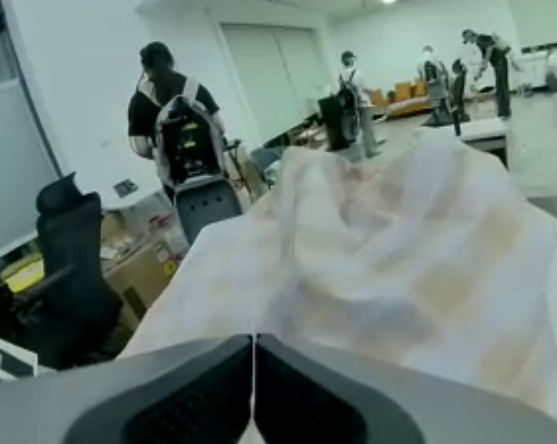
Q: Is there an office chair in this image?
A: Yep
